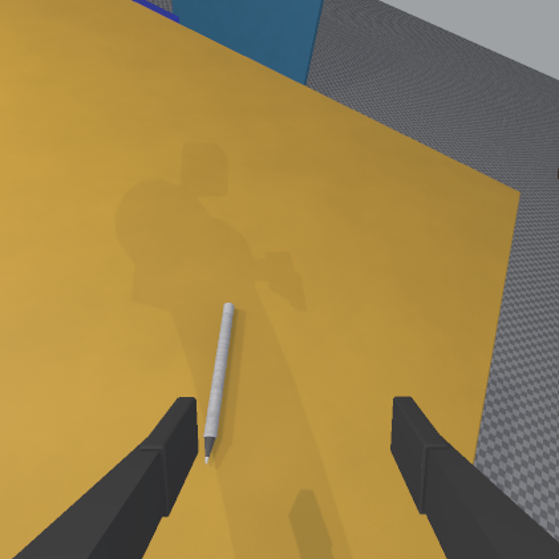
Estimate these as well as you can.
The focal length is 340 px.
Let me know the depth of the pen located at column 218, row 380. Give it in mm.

Roughly 201 mm.

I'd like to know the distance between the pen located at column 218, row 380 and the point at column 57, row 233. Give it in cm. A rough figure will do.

Roughly 17 cm.

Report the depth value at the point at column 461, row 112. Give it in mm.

Roughly 2306 mm.

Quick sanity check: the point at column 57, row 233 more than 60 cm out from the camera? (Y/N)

N.

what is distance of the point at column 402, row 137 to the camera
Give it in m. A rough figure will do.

Roughly 0.45 m.

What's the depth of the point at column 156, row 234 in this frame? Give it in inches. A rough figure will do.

Roughly 11 in.

